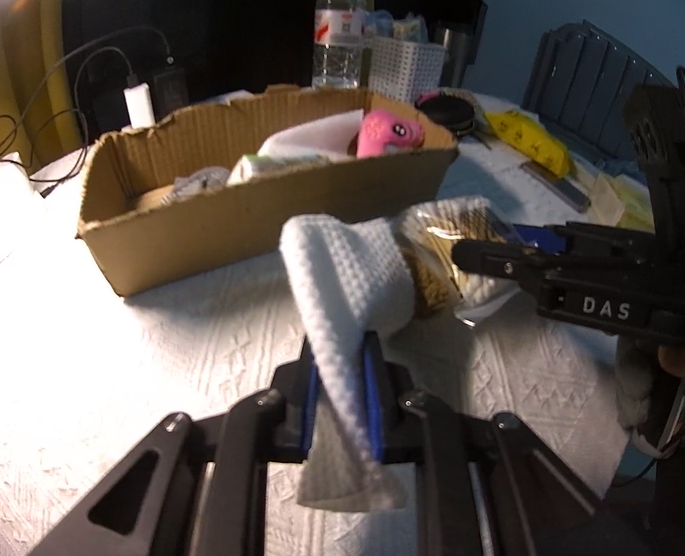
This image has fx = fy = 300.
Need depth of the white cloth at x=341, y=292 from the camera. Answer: 0.115 meters
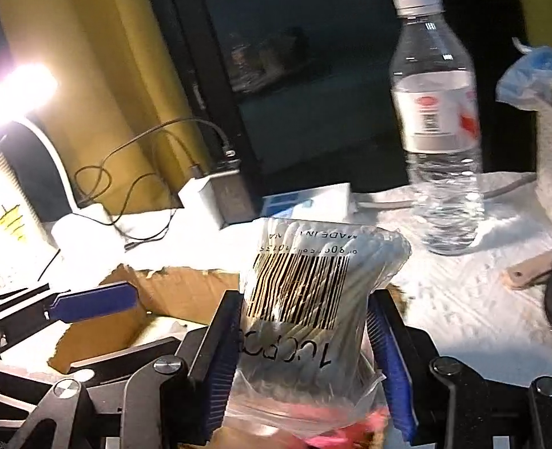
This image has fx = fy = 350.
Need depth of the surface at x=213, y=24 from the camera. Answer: 0.663 meters
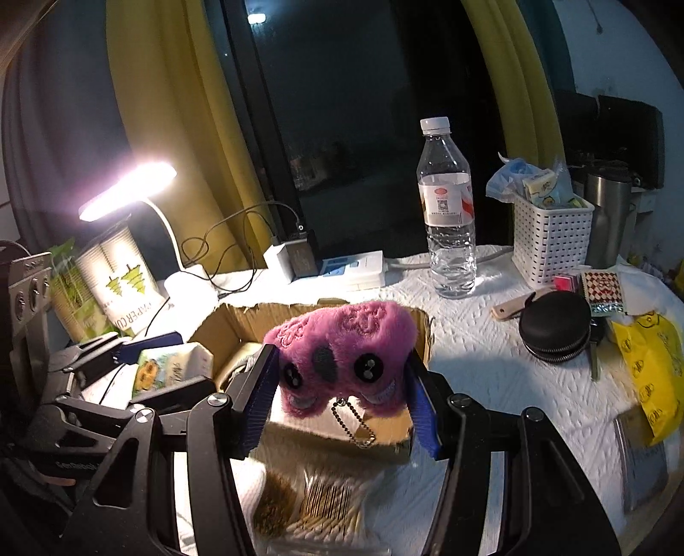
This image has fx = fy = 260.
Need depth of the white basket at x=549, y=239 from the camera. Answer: 0.242 meters
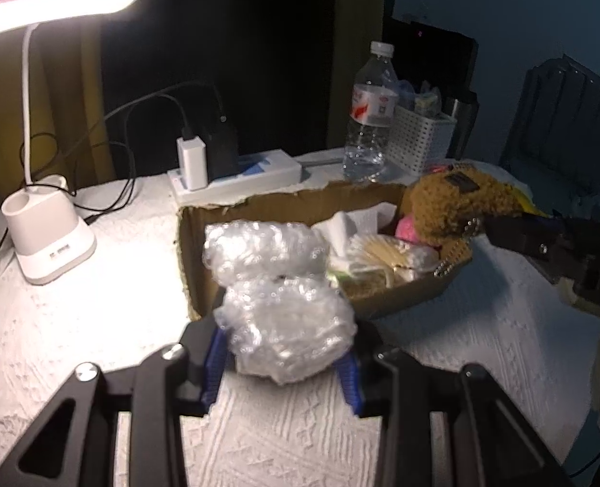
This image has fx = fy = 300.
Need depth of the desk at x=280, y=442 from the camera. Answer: 0.175 meters
